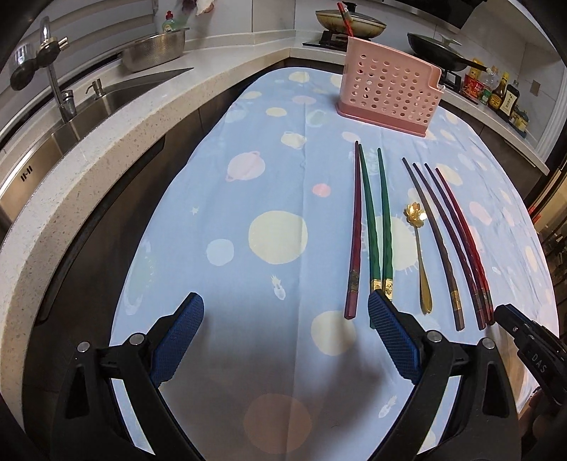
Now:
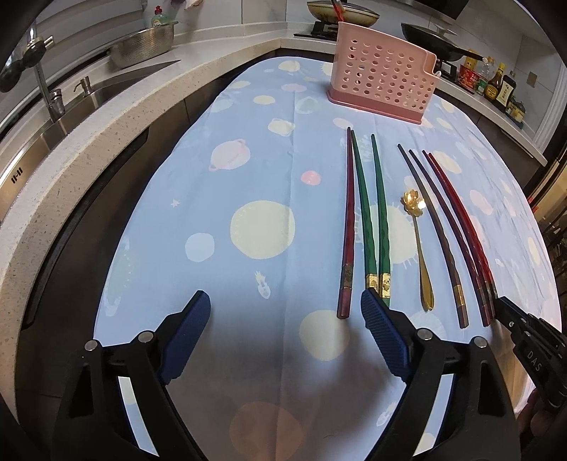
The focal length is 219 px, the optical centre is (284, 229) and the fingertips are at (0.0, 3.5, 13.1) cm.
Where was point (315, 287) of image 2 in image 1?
[324, 290]
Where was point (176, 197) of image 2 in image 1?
[195, 205]
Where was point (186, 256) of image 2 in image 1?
[207, 260]
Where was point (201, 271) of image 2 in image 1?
[222, 274]
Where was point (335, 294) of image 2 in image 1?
[343, 296]
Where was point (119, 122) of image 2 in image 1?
[138, 129]
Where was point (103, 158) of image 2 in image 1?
[122, 164]
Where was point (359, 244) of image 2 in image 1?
[365, 252]
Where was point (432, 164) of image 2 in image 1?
[433, 176]
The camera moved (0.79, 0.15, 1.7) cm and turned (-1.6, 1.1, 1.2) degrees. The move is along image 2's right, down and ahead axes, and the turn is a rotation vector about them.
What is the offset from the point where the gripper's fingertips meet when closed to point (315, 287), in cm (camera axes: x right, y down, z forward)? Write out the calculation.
Match in image 1: (324, 290)
Lens distortion: small
With the camera's turn undone = (324, 290) rotated by (1.6, -1.1, -1.2) degrees = (321, 282)
Shift in x = 321 − 315 = 6 px, too small to triangulate
Depth by eye ≈ 14.6 cm
Right of the camera = (x − centre x) × depth / focal length = (315 − 284) × 14.6 / 219 = 2.1 cm
Down from the camera = (y − centre y) × depth / focal length = (287 − 229) × 14.6 / 219 = 3.9 cm
Offset = (right, down, depth) − fingertips = (2.1, 3.9, 14.6) − (0.0, 3.5, 13.1) = (2.1, 0.4, 1.5) cm
Between the fingers? maybe
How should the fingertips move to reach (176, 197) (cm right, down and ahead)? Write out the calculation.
Match in image 1: (195, 205)
Lens distortion: too large to triangulate
Depth by eye ≈ 18.4 cm
Right of the camera ≈ -10.0 cm
Down from the camera ≈ -3.0 cm
Offset = (right, down, depth) − fingertips = (-10.0, -3.0, 18.4) − (0.0, 3.5, 13.1) = (-10.0, -6.5, 5.3) cm
Between the fingers? no
